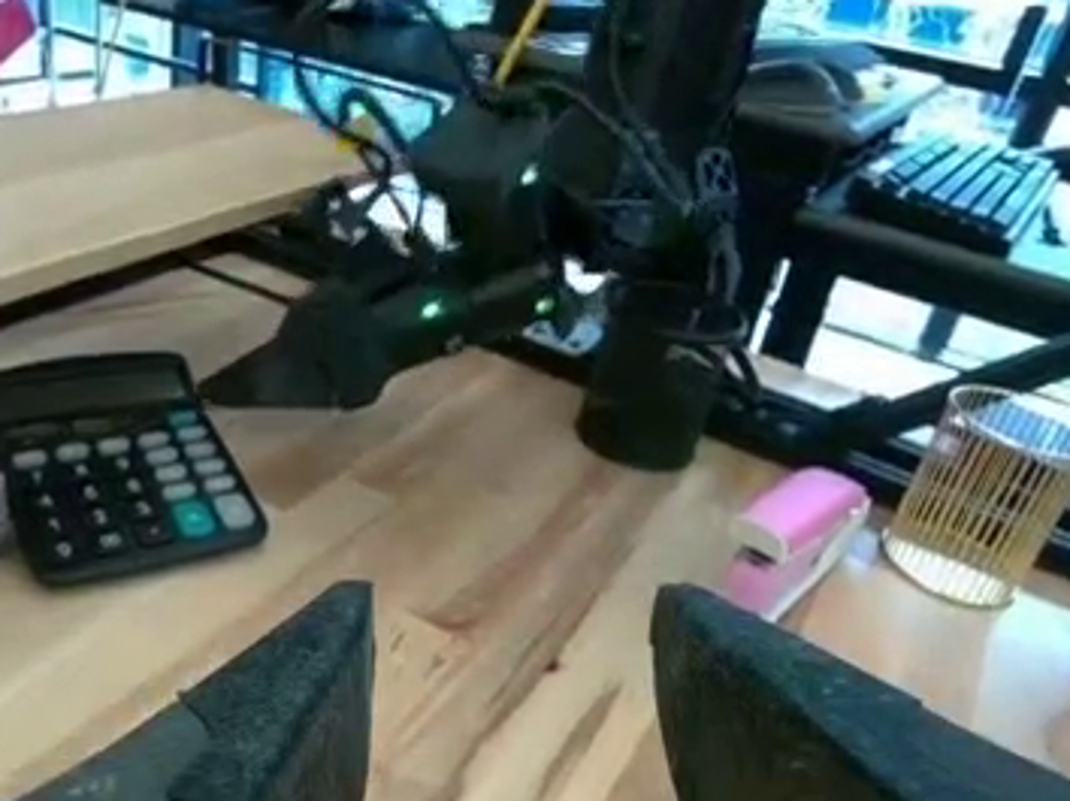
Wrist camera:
The estimated depth of the dark grey calculator from the camera is 49.8 cm.
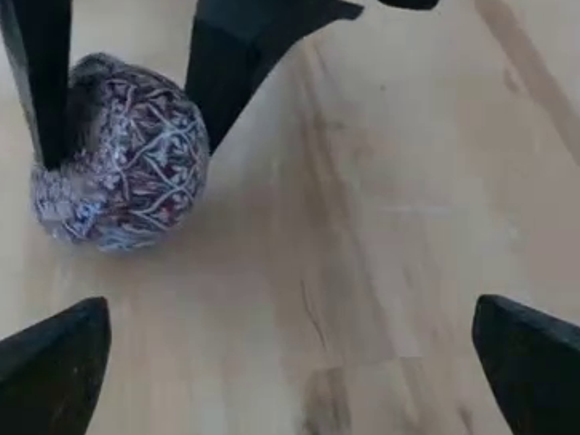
The estimated depth of the small glittery jar from the camera is 14.5 cm.
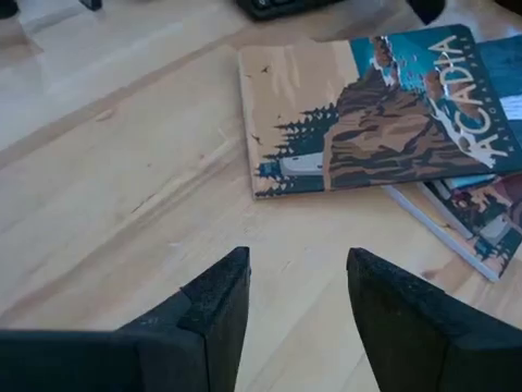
The estimated depth of the book cover near column 374, row 110 from the camera is 29.7 cm.
